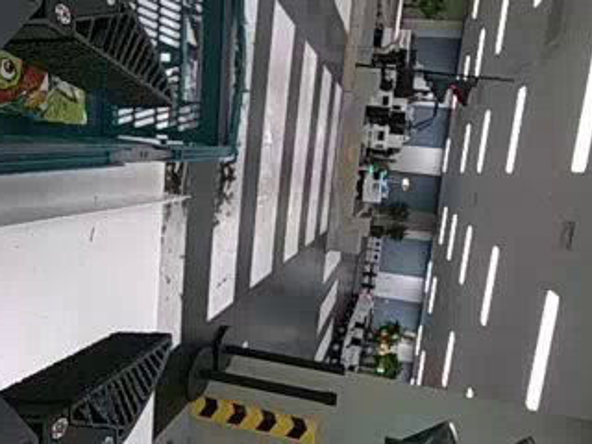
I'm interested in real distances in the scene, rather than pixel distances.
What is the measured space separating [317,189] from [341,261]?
398.1 centimetres

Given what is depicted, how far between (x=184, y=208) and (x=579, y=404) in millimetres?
3277

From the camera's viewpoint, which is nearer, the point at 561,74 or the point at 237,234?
the point at 237,234

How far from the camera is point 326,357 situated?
8.769 m

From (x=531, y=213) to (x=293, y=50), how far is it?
3382 mm

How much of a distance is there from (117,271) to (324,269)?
6.373 metres

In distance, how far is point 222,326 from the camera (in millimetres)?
2869

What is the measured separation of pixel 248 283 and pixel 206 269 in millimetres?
839

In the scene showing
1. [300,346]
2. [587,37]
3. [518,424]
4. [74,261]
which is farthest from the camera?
[300,346]

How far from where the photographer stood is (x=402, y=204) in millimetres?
13784

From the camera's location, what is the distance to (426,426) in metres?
2.467

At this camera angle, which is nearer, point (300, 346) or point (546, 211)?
point (546, 211)

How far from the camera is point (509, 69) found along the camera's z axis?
6.673 meters

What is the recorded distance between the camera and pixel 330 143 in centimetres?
571.5

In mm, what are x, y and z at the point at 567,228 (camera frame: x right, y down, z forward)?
(2552, 61, 3597)

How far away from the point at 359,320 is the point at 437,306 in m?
2.315

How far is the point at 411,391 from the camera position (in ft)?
9.377

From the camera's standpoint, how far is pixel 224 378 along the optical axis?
2469 millimetres

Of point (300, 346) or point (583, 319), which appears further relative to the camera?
point (300, 346)

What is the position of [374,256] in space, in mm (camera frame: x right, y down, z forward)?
(2834, 1228, 14272)

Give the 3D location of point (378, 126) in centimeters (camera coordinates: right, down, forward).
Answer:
(184.5, -213.0, 884.6)

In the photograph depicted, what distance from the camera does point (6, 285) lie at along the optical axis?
0.387 m

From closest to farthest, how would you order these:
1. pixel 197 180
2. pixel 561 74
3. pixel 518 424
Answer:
pixel 197 180 < pixel 518 424 < pixel 561 74
